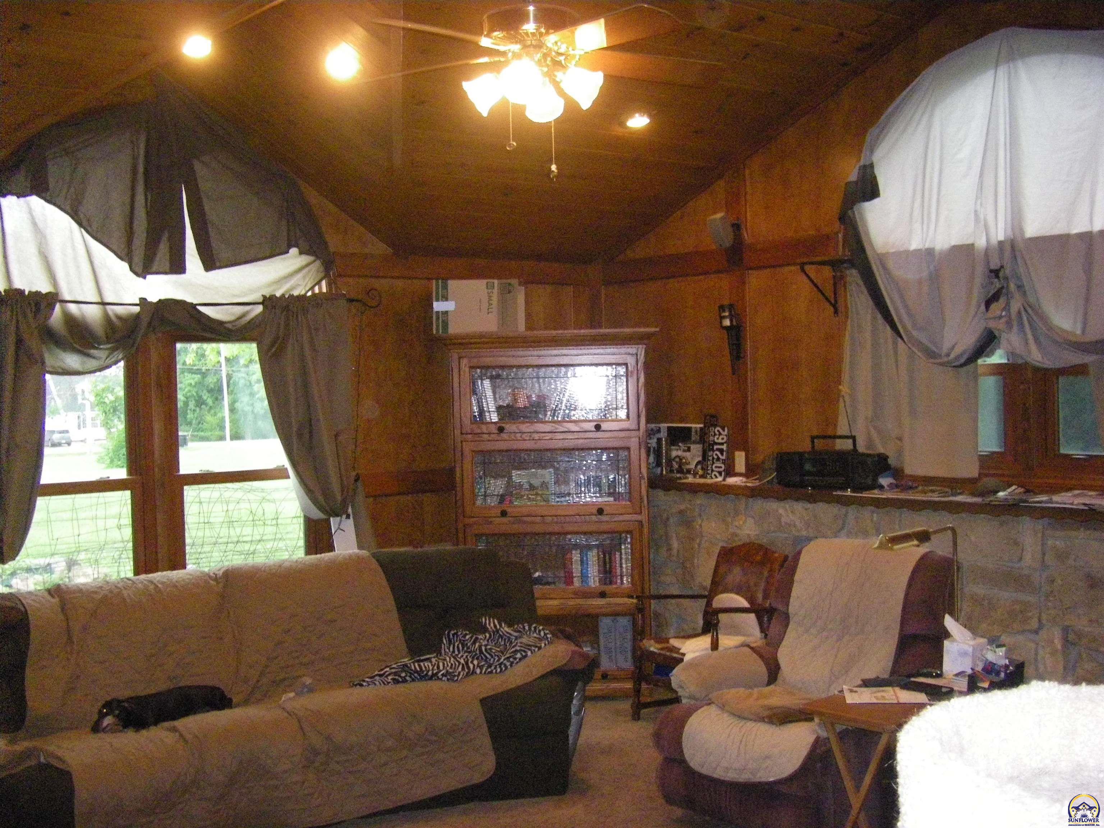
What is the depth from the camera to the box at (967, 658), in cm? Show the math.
Edge pixels: (943, 648), (986, 648)
True size parallel to the image plane: about 15.0 cm
Apparent size = 986 - 943 = 43 px
Focal length: about 1210 px
Distance from the camera = focal length * true size / apparent size = 1210 * 15.0 / 43 = 422.1 cm
